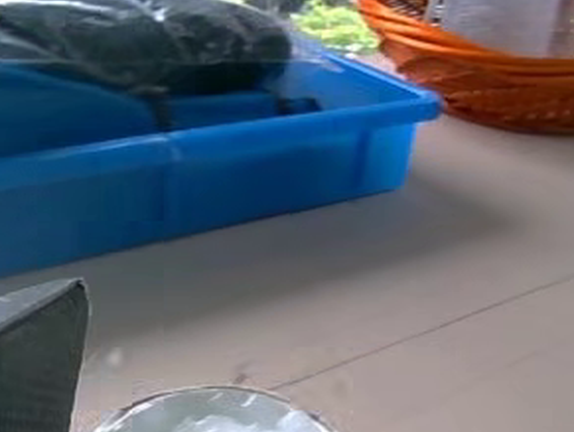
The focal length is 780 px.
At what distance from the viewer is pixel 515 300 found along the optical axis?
369 millimetres

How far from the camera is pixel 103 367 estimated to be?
0.293 metres

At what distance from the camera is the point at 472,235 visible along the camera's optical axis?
1.406 feet

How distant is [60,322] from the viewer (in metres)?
0.090

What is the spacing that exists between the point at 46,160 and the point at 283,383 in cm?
13.8

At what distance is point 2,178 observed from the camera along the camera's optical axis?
0.322 metres

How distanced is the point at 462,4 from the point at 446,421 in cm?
40.7

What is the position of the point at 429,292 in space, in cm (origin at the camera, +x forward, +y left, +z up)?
(36.7, -6.7, -3.7)

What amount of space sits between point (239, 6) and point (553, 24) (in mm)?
256

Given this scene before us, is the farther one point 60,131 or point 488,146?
point 488,146

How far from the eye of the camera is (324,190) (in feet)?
1.462

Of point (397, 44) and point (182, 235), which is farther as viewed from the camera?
point (397, 44)

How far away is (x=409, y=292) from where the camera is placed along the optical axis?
0.365 m

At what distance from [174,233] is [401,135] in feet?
0.495

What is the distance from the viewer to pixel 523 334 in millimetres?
341

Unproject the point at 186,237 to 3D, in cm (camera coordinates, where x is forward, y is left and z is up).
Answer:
(40.0, 5.2, -1.2)

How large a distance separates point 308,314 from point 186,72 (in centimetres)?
15.8

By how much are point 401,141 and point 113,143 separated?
0.182 metres

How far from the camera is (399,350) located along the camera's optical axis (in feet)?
1.057

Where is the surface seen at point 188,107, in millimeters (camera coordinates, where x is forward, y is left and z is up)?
(418, 52, 58)
